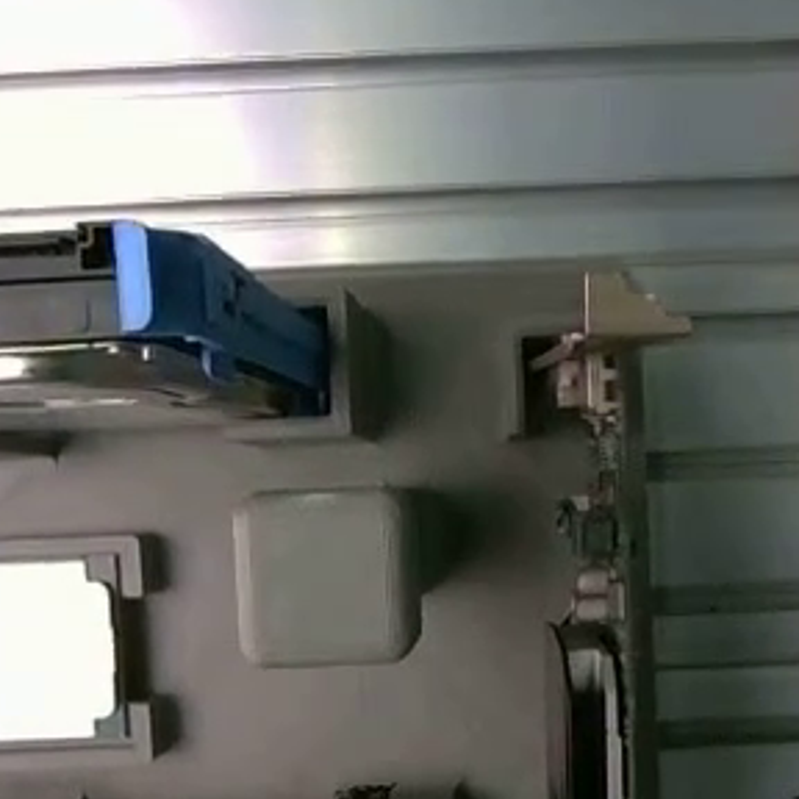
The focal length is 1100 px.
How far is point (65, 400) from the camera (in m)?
0.204
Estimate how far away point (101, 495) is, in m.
0.316
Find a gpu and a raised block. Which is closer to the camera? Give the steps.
Gpu: pixel (595, 747), depth: about 24.1 cm
Raised block: pixel (323, 575), depth: about 17.7 cm
Compare the depths: 17.7 < 24.1
Answer: raised block
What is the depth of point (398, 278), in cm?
31.6
